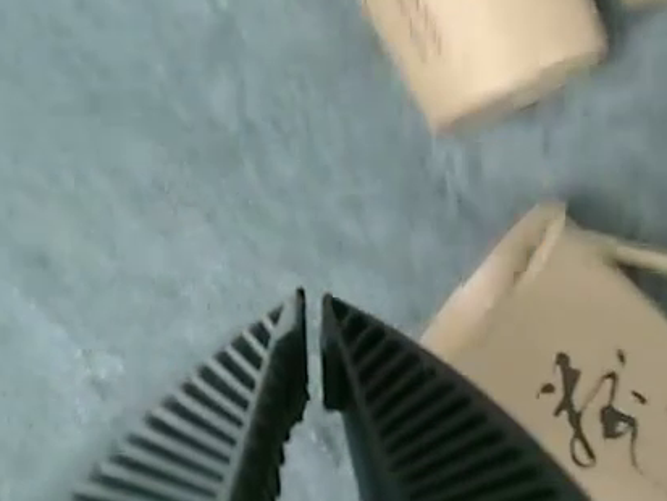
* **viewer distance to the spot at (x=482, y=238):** 222 mm
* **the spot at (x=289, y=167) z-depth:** 235 mm
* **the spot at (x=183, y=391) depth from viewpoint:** 104 mm
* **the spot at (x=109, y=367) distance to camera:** 238 mm
